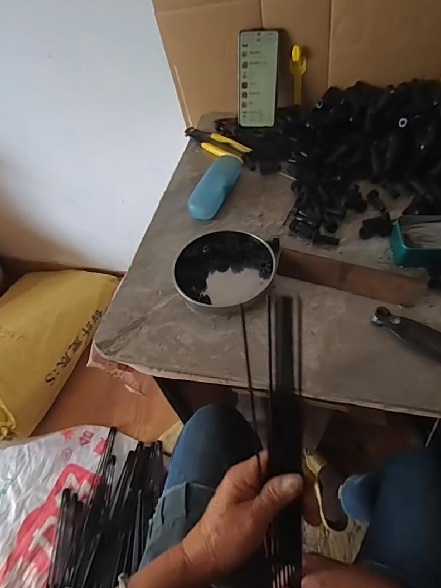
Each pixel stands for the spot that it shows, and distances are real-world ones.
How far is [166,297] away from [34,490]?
3.247 feet

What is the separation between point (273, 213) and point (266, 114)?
273mm

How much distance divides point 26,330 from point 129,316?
0.91m

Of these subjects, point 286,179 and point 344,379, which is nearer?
point 344,379

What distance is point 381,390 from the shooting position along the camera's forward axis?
387mm

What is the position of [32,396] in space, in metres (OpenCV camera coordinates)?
(-0.601, 0.327, 1.149)

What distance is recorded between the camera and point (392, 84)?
668mm

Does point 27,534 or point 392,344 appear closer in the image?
point 392,344

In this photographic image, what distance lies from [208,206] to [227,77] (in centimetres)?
34.7

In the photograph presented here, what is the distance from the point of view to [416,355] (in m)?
0.40

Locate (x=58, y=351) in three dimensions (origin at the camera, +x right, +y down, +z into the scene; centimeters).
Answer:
(-55.8, 19.9, 123.6)

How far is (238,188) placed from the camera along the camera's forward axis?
63.4cm

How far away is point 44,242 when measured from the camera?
1669 mm

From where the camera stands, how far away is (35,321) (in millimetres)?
1253

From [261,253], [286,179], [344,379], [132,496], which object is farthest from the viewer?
[132,496]

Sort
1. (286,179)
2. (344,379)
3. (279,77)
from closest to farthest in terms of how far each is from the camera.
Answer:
(344,379), (286,179), (279,77)

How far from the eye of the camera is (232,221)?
1.922 ft

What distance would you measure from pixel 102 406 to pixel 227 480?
1.02 metres

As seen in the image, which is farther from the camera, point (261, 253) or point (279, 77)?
point (279, 77)

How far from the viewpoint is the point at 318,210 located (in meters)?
0.56

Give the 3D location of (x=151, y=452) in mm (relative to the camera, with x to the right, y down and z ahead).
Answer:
(-213, 489, 1100)

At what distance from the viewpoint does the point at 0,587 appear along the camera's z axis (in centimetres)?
97.3

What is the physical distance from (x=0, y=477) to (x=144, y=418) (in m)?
0.48
